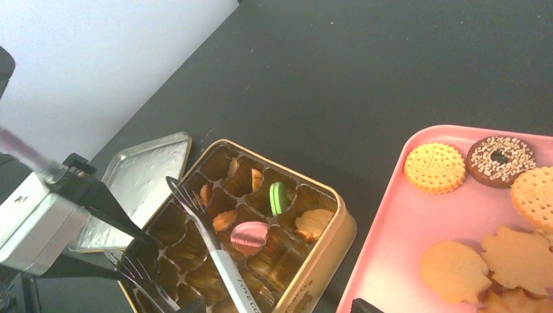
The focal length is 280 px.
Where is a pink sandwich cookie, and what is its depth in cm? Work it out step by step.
Location: (248, 235)
Edges: (240, 252), (255, 221)
Size in pixels = √((255 - 240)² + (252 - 221)²) = 34 px
Physical size ≈ 3.0 cm
Depth = focal length × physical size / size in pixels = 280 × 3.0 / 34 = 24.7 cm
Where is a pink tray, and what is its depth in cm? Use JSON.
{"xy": [421, 218], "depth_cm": 23.5}
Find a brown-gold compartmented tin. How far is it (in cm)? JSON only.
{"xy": [287, 273], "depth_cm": 24.4}
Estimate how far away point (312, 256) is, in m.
0.206
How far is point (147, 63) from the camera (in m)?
0.654
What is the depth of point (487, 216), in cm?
21.5
